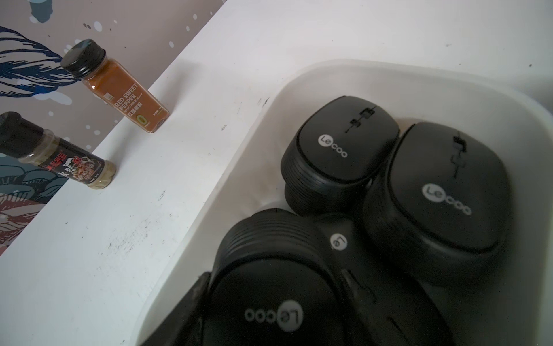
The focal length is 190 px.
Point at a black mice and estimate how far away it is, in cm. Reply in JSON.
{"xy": [338, 149], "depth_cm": 12.1}
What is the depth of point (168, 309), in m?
0.123
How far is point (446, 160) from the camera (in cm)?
10.3
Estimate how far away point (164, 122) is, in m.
0.291
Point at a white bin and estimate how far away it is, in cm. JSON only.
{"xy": [504, 312], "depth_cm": 8.2}
